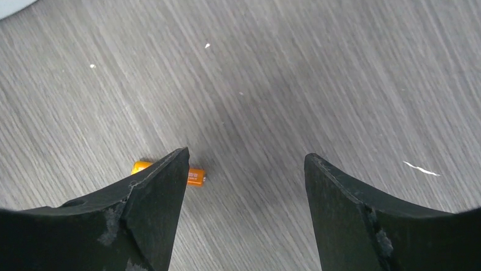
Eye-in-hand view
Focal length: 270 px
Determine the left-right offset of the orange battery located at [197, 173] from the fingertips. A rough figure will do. Left by 0.03 m.
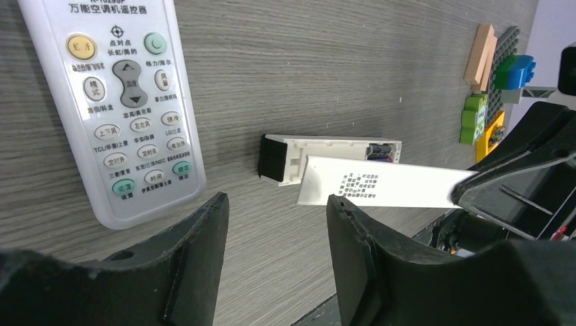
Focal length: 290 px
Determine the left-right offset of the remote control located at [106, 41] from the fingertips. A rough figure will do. Left by 0.06 m.
